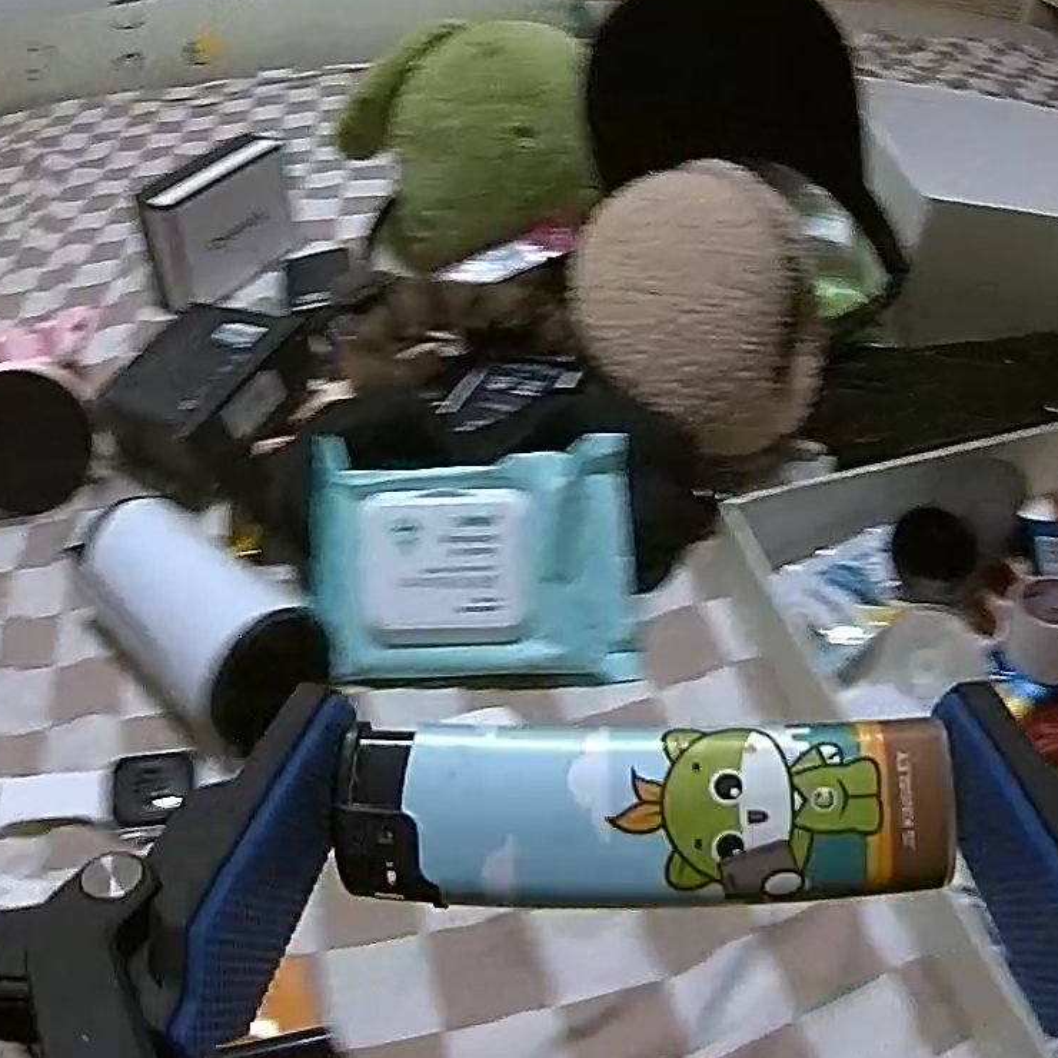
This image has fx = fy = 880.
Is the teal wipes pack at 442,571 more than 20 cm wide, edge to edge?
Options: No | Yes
No
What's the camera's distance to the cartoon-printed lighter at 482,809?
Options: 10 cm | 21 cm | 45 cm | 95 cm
10 cm
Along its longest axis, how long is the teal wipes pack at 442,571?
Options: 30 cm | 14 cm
14 cm
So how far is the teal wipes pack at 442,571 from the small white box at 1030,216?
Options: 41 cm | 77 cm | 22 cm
41 cm
